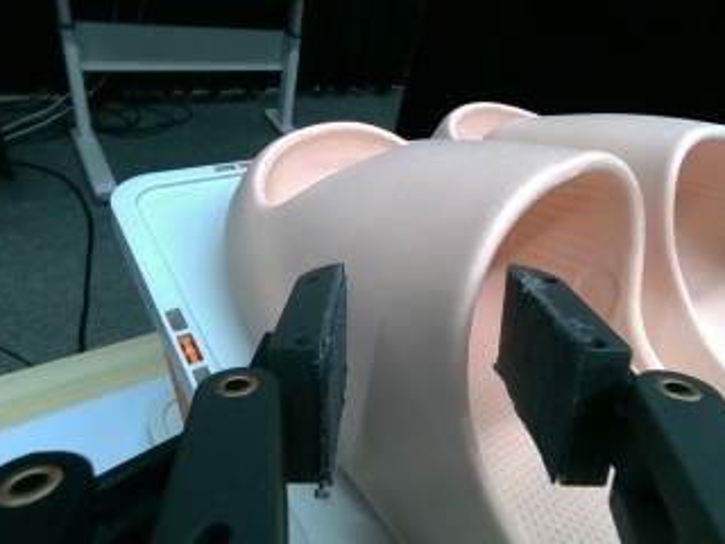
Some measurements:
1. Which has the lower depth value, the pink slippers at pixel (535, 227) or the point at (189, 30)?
The pink slippers at pixel (535, 227).
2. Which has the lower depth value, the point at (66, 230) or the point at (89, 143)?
The point at (66, 230).
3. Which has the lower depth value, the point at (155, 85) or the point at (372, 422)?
The point at (372, 422).
